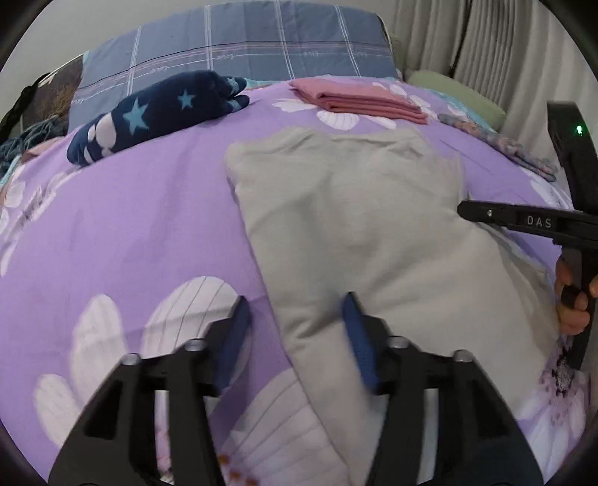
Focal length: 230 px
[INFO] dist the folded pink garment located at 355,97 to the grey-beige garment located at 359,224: 25.0 centimeters
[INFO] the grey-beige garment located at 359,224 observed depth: 15.2 centimeters
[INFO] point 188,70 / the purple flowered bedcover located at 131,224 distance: 78.8 centimeters
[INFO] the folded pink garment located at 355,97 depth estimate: 28.8 centimeters
